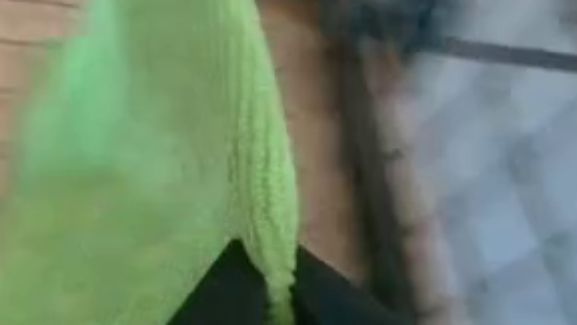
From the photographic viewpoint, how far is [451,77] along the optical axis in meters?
1.55

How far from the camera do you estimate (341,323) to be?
0.08 m

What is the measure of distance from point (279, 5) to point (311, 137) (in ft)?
0.29

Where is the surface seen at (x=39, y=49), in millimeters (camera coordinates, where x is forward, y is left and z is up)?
(282, 114, 52)

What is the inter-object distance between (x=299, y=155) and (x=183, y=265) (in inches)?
6.58

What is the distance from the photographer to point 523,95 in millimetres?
1573

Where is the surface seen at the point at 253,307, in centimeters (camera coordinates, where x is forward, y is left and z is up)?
(8.1, 0.5, -1.8)

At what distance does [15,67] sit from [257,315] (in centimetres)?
23.3

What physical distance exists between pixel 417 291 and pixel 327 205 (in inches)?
1.96

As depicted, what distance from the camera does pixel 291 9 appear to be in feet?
1.12

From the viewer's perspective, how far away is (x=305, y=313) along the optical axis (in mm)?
81

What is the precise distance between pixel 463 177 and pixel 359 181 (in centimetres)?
113.8

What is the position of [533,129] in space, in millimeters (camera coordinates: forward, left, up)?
(1505, -525, 72)

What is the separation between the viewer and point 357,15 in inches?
12.45

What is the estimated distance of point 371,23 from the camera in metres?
0.32

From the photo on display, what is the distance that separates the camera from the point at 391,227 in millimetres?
260

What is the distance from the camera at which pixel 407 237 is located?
0.855 ft
